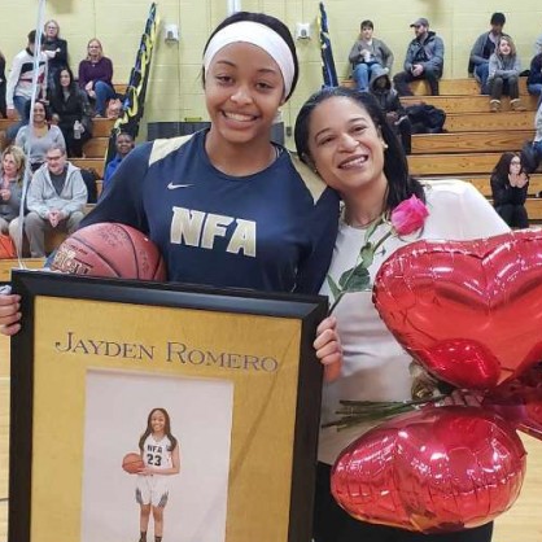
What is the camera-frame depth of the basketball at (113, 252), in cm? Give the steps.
Edges: (49, 260), (163, 268)
Actual span across the line of sight: about 18.0 cm
Apparent span = sqrt((163 - 49)^2 + (268 - 260)^2) = 114 px
Focal length: about 1010 px
Depth = focal length * actual span / apparent span = 1010 * 18.0 / 114 = 159.5 cm
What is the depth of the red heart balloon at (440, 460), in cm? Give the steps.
Edges: (331, 476), (526, 461)
Actual span across the line of sight: about 26.5 cm
Apparent span = sqrt((526 - 331)^2 + (476 - 461)^2) = 196 px
Depth = focal length * actual span / apparent span = 1010 * 26.5 / 196 = 136.6 cm
